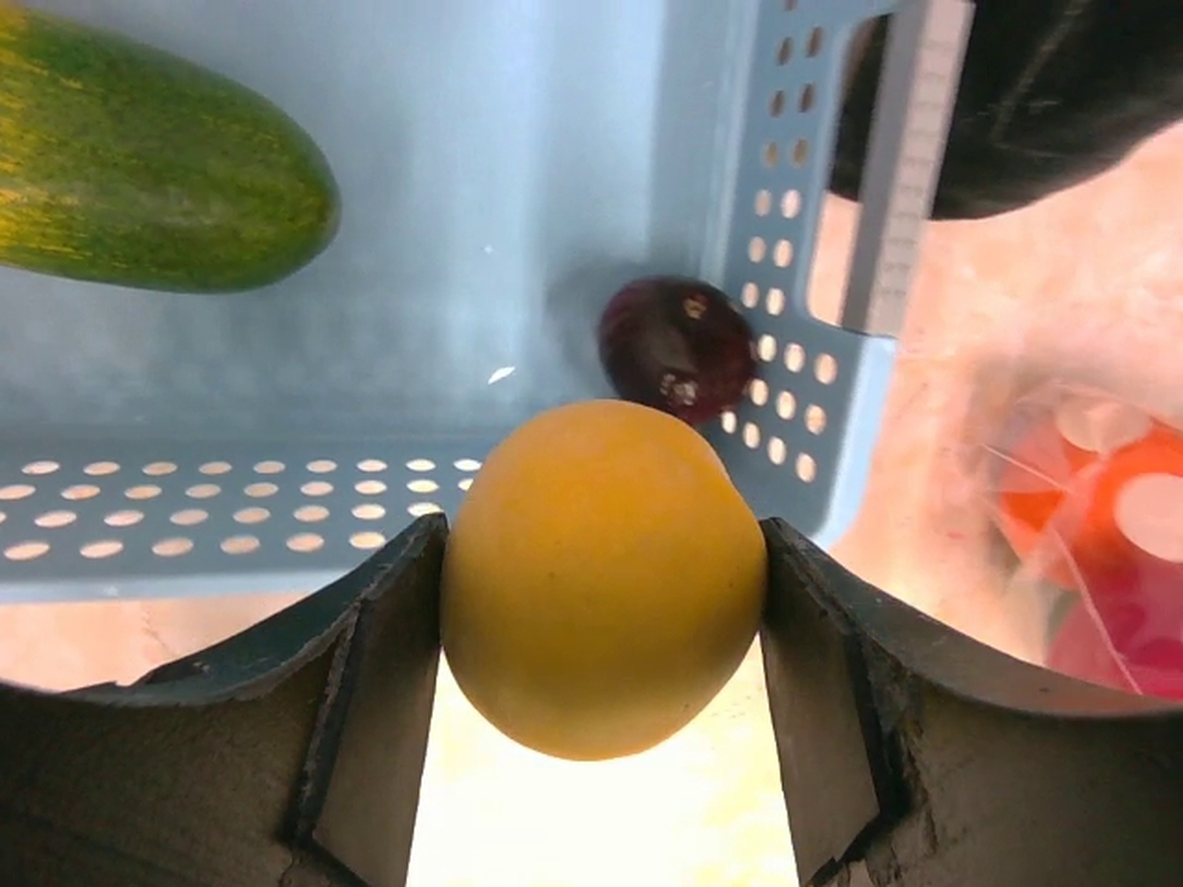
Q: For the red fruit located at (675, 340) and the yellow fruit located at (605, 571) to be equally far from the camera by moving only the red fruit located at (675, 340), should the red fruit located at (675, 340) go toward the camera or away from the camera?
1. away from the camera
2. toward the camera
A: 2
Q: Would it be incorrect to say the red fruit located at (675, 340) sits farther from the lens than the yellow fruit located at (605, 571)?
1. no
2. yes
A: 1
